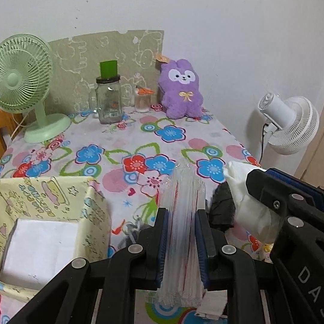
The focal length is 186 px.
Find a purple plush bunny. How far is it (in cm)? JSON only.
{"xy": [181, 87], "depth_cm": 55.0}
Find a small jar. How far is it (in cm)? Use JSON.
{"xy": [143, 100], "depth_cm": 58.2}
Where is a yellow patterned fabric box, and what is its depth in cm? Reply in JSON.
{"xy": [27, 205], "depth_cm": 21.7}
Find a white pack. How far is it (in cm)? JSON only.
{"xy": [181, 246], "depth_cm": 11.5}
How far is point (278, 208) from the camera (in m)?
0.10
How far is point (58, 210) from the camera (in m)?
0.23
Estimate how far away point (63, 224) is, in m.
0.24
